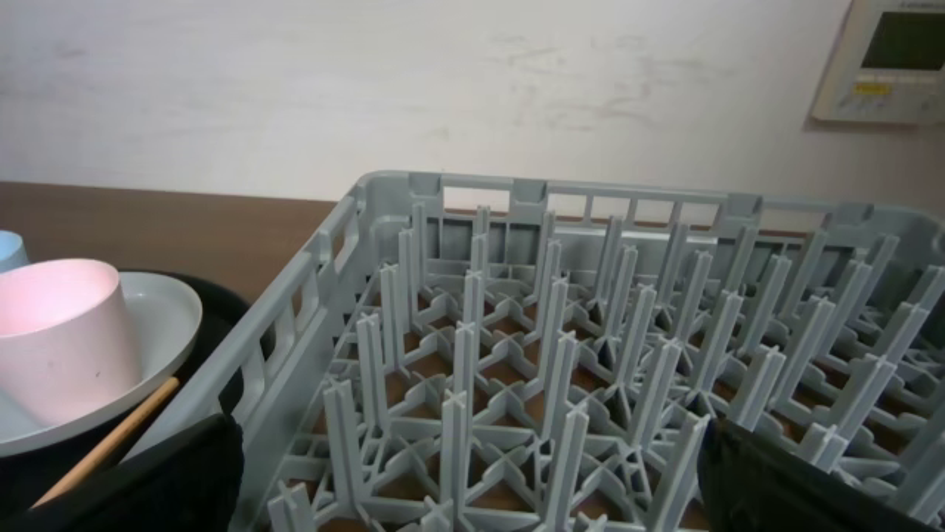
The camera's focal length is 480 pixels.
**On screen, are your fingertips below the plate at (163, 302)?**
yes

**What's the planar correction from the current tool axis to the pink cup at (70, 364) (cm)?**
23.1 centimeters left; 9.5 centimeters down

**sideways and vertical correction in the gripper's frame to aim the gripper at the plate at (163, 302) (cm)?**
25.8 centimeters left; 12.4 centimeters down

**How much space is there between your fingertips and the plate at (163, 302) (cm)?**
~39.8 centimeters

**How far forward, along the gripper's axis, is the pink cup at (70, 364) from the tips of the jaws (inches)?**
~6.0 inches

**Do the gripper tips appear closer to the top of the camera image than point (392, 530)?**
yes

